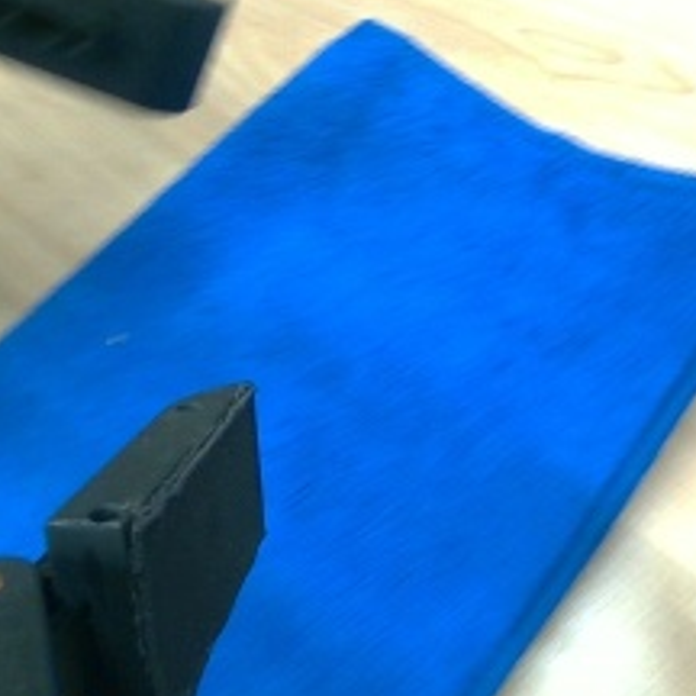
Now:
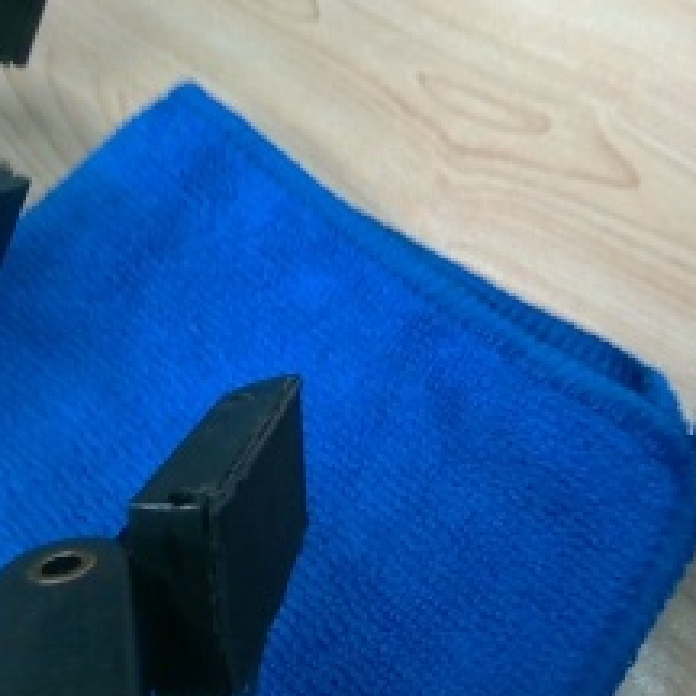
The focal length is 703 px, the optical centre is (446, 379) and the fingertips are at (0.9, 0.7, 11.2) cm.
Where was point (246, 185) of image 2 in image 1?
[415, 84]
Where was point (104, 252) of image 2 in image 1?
[314, 129]
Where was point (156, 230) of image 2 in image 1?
[350, 114]
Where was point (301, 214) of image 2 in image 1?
[456, 102]
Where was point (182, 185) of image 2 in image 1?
[369, 84]
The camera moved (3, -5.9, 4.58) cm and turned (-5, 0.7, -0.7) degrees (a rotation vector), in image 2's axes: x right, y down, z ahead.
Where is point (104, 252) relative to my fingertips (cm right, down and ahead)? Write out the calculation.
Same point in image 1: (314, 129)
Lens distortion: small
With the camera's turn undone = (314, 129) rotated by (5, -0.7, 0.7) degrees = (304, 55)
Parallax in x = 304 - 104 = 200 px
Pixels from centre = 304 - 446 = -142 px
Depth = (focal length * move right - pixels from centre * move ahead) / parallax = (703 * 3 - (-142) * 4.58) / 200 = (2109 - (-650.36)) / 200 = 2759.36 / 200 = 13.8 cm
Right of the camera = (x - centre x) * depth / focal length = (104 - 446) * 13.8 / 703 = -6.7 cm
Down from the camera = (y - centre y) * depth / focal length = (252 - 379) * 13.8 / 703 = -2.5 cm
Offset = (right, down, depth) - fingertips = (-6.7, -2.5, 13.8) - (0.9, 0.7, 11.2) = (-7.6, -3.2, 2.6) cm
If I closed now, would that point be between the fingertips? no
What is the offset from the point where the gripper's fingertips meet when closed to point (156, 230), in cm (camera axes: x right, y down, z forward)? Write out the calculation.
Same point in image 1: (350, 114)
Lens distortion: small
With the camera's turn undone = (350, 114) rotated by (5, -0.7, 0.7) degrees = (341, 40)
Parallax in y = 40 - 230 = -190 px
Pixels from centre = 40 - 379 = -339 px
Depth = (focal length * move down - pixels from centre * move ahead) / parallax = (703 * (-5.9) - (-339) * 4.58) / (-190) = (-4147.7 - (-1552.62)) / (-190) = -2595.08 / (-190) = 13.7 cm
Right of the camera = (x - centre x) * depth / focal length = (156 - 446) * 13.7 / 703 = -5.7 cm
Down from the camera = (y - centre y) * depth / focal length = (230 - 379) * 13.7 / 703 = -2.9 cm
Offset = (right, down, depth) - fingertips = (-5.7, -2.9, 13.7) - (0.9, 0.7, 11.2) = (-6.6, -3.6, 2.5) cm
If I closed now, would that point be between the fingertips? no
